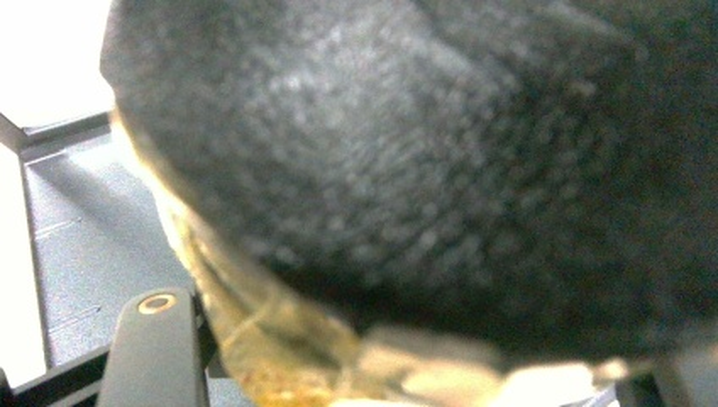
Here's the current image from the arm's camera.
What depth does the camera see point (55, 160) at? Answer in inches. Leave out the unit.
6.3
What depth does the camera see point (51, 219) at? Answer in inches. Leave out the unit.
5.7
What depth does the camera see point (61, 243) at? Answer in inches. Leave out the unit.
5.5
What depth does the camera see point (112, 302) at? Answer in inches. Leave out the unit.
5.1
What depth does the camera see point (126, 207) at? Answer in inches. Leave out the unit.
5.8
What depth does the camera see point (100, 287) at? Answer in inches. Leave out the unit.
5.2
